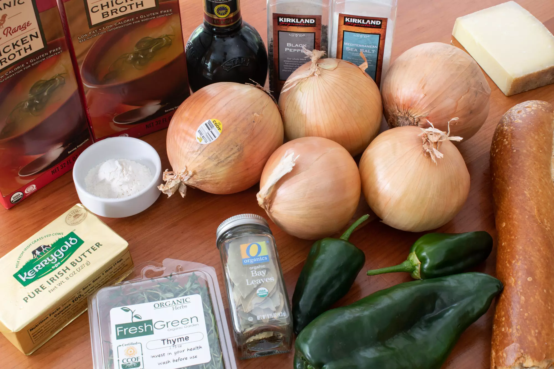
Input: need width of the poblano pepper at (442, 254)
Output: 32 mm.
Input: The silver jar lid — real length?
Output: 38 mm.
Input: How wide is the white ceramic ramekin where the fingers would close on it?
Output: 73 mm.
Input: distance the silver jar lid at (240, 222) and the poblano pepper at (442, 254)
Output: 154 mm.
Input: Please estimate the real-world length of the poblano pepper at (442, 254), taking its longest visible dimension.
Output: 97 mm.
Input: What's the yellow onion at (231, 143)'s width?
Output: 86 mm.
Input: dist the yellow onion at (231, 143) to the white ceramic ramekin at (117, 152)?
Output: 116 mm.
